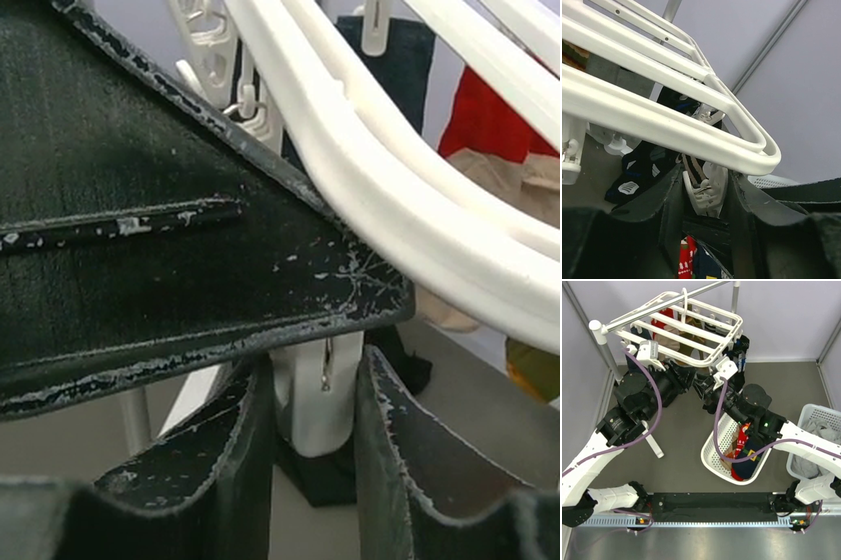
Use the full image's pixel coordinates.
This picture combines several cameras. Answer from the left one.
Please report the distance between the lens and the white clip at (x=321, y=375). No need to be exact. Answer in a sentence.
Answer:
Measured from the camera, the white clip at (x=321, y=375) is 13 centimetres away.
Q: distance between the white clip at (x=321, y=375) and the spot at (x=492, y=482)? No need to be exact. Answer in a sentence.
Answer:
The real-world distance between the white clip at (x=321, y=375) and the spot at (x=492, y=482) is approximately 6 centimetres.
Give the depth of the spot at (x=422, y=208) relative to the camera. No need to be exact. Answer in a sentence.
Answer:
In camera coordinates, the spot at (x=422, y=208) has a depth of 9 centimetres.
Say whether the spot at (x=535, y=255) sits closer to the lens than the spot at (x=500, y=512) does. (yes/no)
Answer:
no
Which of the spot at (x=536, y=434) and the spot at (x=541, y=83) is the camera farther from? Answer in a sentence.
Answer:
Between the spot at (x=536, y=434) and the spot at (x=541, y=83), the object deeper in the scene is the spot at (x=536, y=434).
